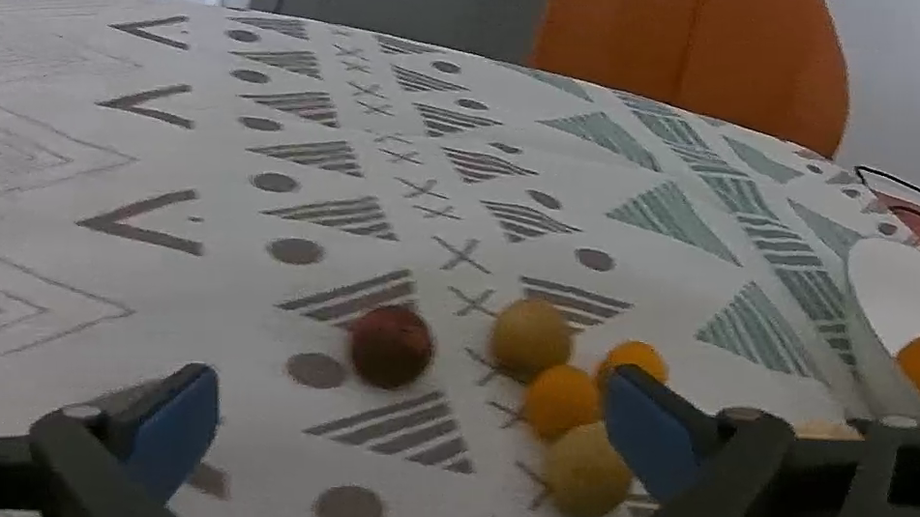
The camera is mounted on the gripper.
Suppose an object were set at the exact midpoint of the small dark brown-red fruit located at (387, 342) and the small yellow-green fruit located at (586, 473). Would it show up left of the small dark brown-red fruit located at (387, 342) in the image?
Answer: no
In this photo, which edge of the small dark brown-red fruit located at (387, 342) faces toward the small yellow-green fruit located at (586, 473): right or left?
Answer: right
Which way, left or right, should you tell someone standing in front of the camera and facing it to turn so the white plate located at (904, 299) is straight ahead?
Answer: left
Using the usual image convention with the origin at the top-left corner, which has a smaller row index: the small dark brown-red fruit located at (387, 342) or the small yellow-green fruit located at (586, 473)?
Answer: the small dark brown-red fruit
